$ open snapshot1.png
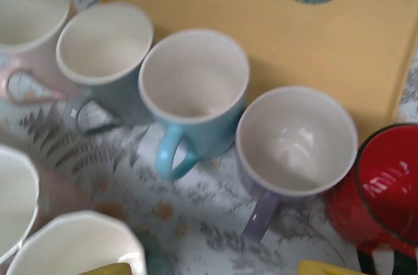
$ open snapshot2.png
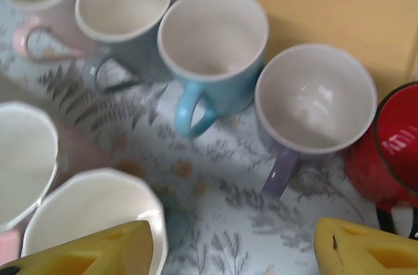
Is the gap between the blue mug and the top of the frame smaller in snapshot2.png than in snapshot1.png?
Yes
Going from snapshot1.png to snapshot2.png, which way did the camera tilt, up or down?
Down
